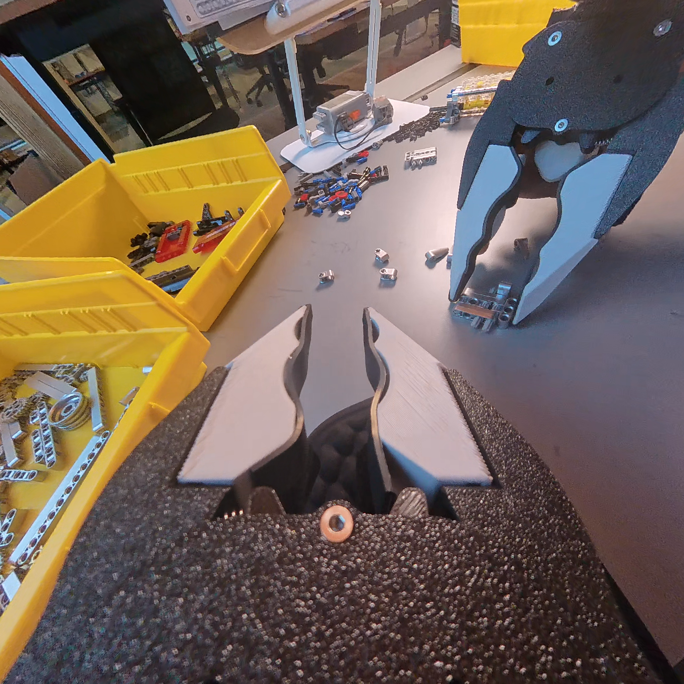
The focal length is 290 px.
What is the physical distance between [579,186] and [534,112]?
4.9cm

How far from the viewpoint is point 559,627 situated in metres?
0.041

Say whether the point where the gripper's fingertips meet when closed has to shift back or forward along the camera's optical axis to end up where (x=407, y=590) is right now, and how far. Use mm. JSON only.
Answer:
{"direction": "back", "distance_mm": 108}

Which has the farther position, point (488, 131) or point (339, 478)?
point (488, 131)

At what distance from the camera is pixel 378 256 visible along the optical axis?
27.8 cm

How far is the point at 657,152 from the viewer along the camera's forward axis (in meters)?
0.140

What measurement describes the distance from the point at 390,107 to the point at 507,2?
0.213 m

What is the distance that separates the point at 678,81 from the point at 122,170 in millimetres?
557

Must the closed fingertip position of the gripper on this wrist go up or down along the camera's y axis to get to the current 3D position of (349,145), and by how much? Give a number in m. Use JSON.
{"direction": "up", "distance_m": 0.298}

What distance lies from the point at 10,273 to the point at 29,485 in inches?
8.34

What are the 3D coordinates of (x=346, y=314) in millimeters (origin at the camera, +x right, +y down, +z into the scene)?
(4, -25, 255)

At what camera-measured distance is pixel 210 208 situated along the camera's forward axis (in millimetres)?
404

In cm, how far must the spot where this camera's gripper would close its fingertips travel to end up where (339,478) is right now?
8.9

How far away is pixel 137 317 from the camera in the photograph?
0.713 feet

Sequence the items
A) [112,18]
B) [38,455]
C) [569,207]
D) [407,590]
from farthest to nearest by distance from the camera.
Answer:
[112,18]
[38,455]
[569,207]
[407,590]

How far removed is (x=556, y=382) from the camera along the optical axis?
17.6 cm

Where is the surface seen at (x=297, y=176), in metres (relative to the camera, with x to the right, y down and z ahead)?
(-0.068, -0.252, 0.437)

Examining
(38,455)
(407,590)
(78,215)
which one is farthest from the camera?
(78,215)

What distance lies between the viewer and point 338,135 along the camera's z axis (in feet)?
1.547

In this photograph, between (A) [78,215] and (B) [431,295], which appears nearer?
(B) [431,295]

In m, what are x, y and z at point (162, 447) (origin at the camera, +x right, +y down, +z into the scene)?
(-0.044, 0.026, 0.070)

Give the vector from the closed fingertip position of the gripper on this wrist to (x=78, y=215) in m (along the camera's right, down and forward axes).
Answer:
(-0.359, -0.157, 0.238)

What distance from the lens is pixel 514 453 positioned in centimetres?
6.9

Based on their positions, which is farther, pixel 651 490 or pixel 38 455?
pixel 38 455

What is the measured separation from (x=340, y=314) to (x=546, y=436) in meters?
0.170

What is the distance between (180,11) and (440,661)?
0.441 meters

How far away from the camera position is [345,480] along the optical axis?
6.11 inches
